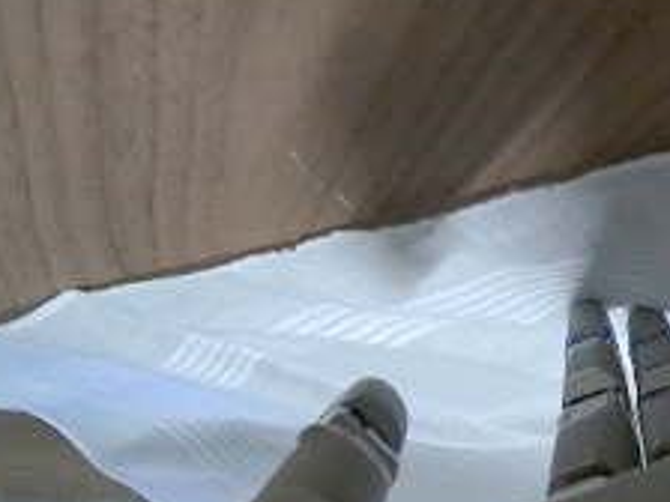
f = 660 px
please estimate depth for the handkerchief at (378, 306)
Measure in mm. -> 198 mm.
please estimate depth for the spot at (351, 13)
Measure in mm. -> 110 mm.
please estimate depth for the spot at (52, 34)
Measure in mm. -> 131 mm.
please estimate depth for the spot at (85, 303)
Measure in mm. -> 242 mm.
please estimate depth for the spot at (399, 168)
Measure in mm. -> 145 mm.
please estimate depth for the spot at (154, 198)
Measure in mm. -> 177 mm.
What depth would a depth sensor at the camera report for the spot at (55, 219)? Measure in mm. -> 197 mm.
If I drew a straight line from the spot at (154, 198) to the handkerchief at (378, 306), how long would it be? Measure in mm. -> 61 mm.
